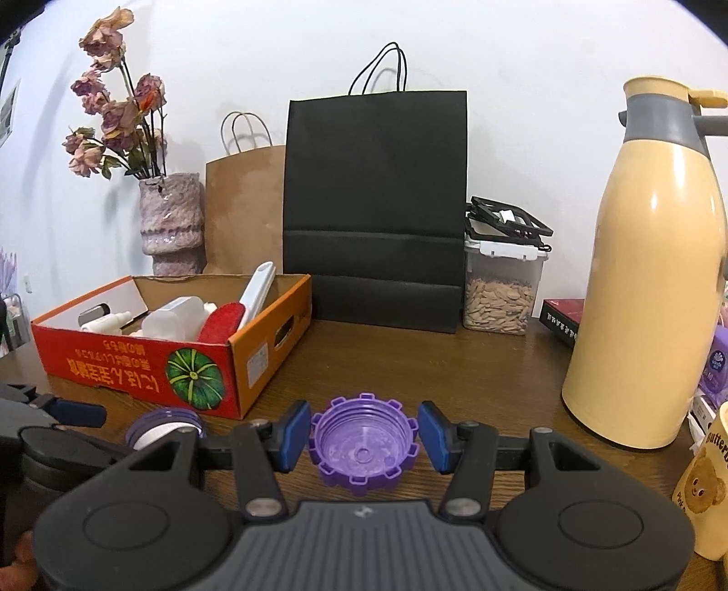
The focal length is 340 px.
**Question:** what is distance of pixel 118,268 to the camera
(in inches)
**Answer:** 29.4 inches

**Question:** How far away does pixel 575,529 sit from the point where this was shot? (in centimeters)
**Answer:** 4.3 centimeters

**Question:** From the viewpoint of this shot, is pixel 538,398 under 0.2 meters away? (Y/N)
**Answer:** N

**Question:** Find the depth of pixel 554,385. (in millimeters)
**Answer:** 311 millimeters

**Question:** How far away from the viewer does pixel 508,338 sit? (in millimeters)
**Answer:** 426 millimeters

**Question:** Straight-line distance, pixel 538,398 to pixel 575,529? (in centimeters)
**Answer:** 28.2 centimeters

